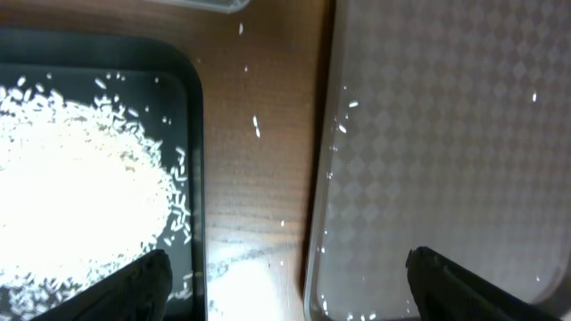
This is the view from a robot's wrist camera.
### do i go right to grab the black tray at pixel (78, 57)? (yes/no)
No.

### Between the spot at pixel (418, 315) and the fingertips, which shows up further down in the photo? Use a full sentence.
In the photo, the spot at pixel (418, 315) appears further down.

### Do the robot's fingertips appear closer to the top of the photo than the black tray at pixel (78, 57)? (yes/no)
No.

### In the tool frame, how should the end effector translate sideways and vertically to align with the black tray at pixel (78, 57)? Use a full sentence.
The alignment correction needed for the black tray at pixel (78, 57) in the end effector's frame is 11.6 cm left and 5.4 cm up.

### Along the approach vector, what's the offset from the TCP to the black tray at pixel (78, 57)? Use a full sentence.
The remaining forward travel before the fingers are even with the black tray at pixel (78, 57) is 9.7 cm.

